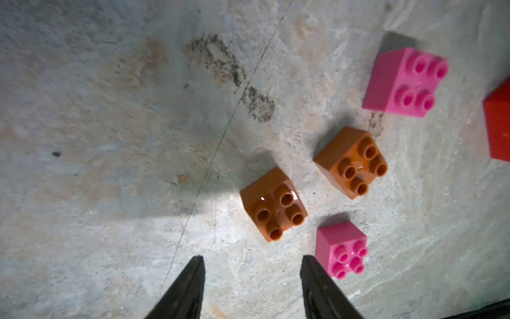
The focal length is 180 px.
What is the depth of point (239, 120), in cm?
10.7
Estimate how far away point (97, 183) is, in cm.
10.1
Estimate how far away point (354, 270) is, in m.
0.140
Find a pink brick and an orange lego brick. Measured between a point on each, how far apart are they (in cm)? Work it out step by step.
Pink brick: at (409, 71), depth ≈ 9.8 cm
Orange lego brick: at (271, 201), depth ≈ 11.0 cm
Offset across the image ≈ 10.2 cm
Depth offset = 11.0 - 9.8 = 1.2 cm
Total distance = sqrt(offset across the image^2 + depth offset^2) = sqrt(10.2^2 + 1.2^2) = 10.3 cm
